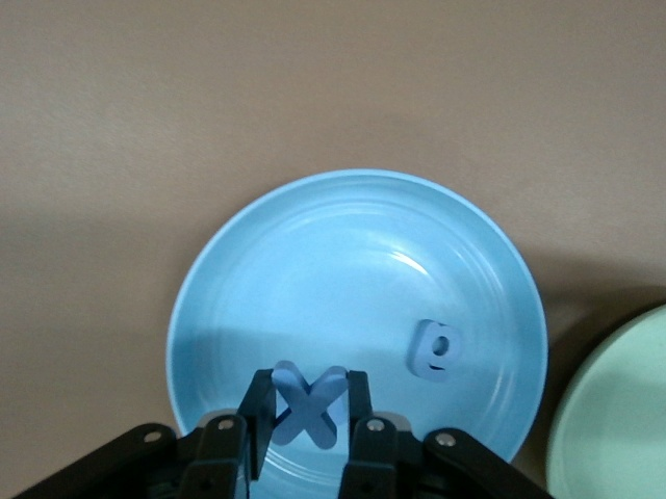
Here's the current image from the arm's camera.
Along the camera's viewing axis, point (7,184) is 21.3 cm out.
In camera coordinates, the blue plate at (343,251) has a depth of 22.0 cm.
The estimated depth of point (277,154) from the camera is 22.0 cm.
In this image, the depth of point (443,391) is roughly 22.8 cm.
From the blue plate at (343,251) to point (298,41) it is 11.6 cm.
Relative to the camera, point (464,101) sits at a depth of 22.4 cm.
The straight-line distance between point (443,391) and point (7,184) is 26.3 cm.
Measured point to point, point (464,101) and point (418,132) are 3.1 cm apart.
